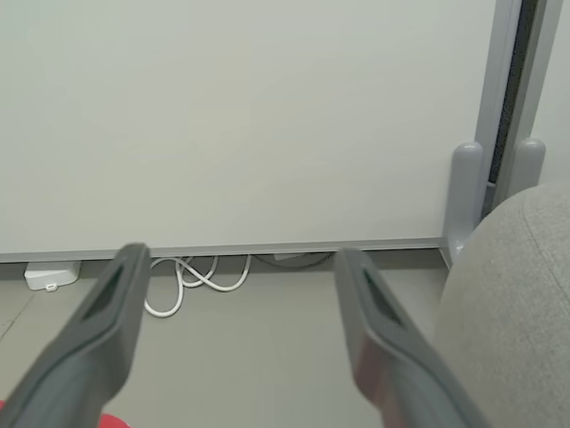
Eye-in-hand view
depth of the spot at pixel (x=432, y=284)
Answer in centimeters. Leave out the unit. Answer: 79
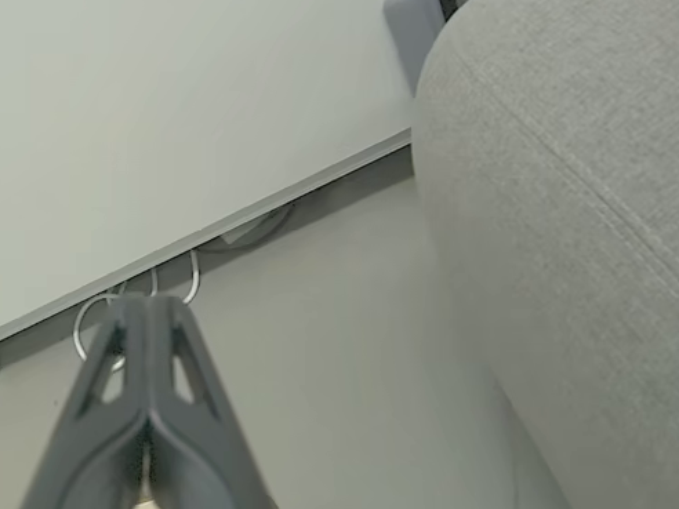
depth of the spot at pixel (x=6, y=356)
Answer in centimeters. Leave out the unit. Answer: 90
